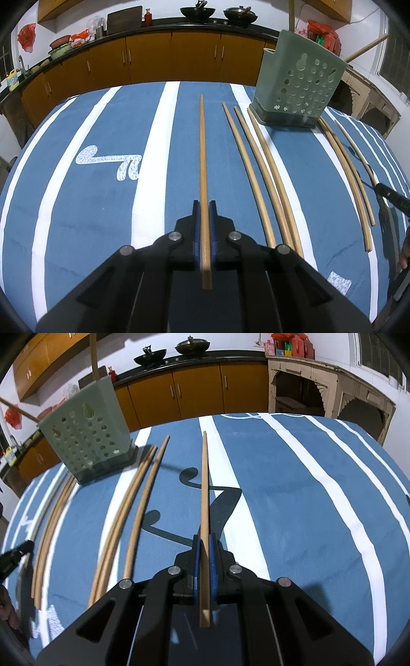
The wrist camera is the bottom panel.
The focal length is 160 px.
| nearer the camera, the spot at (x=220, y=409) or the spot at (x=249, y=528) | spot at (x=249, y=528) |
| measured distance the spot at (x=87, y=600) to the spot at (x=249, y=528) (cm) | 17.8 |
| the spot at (x=83, y=443) camera depth (cm) | 17.4 |
| range delta the spot at (x=198, y=387) minus the spot at (x=87, y=600) (cm) | 95.1 |
| the spot at (x=326, y=501) distance to camera (cm) | 14.1 |
| distance between the spot at (x=285, y=490) and the spot at (x=220, y=409) (cm) | 131.8 |
| the spot at (x=285, y=490) depth estimate (cm) | 15.9 |
